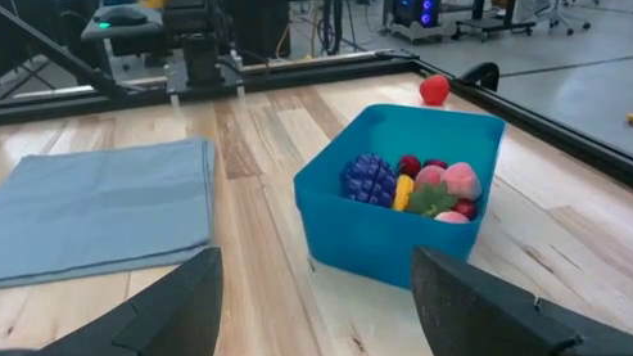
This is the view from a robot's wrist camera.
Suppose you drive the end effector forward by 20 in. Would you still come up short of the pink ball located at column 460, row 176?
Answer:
no
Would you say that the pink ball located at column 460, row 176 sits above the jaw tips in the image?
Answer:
yes
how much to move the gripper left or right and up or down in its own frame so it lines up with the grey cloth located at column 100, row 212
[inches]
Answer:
left: 7.1, then down: 4.2
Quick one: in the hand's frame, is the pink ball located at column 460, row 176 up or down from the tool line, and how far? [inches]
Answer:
down: 2.1
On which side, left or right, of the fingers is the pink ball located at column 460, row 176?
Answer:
right
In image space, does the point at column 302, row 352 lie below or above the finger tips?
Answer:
below
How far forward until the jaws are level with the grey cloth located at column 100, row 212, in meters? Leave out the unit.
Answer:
0.269
